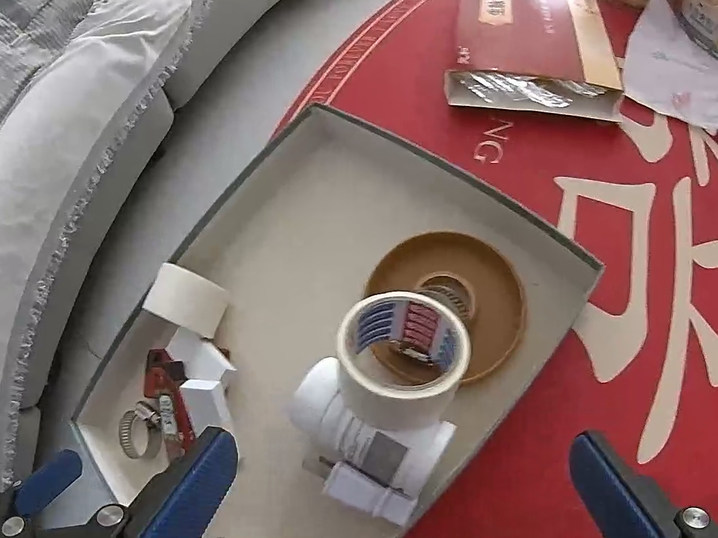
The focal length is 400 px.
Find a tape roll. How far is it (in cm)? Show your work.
Pixel: (427, 330)
Edge pixels: (403, 292), (403, 429)
Apparent span = 429 - 292 = 137 px
True span ~ 5.8 cm
Depth = focal length * true span / apparent span = 400 * 5.8 / 137 = 16.9 cm
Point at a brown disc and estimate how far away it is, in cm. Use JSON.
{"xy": [456, 268], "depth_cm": 20.7}
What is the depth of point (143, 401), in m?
0.23
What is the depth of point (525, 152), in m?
0.24
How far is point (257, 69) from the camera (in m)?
0.97
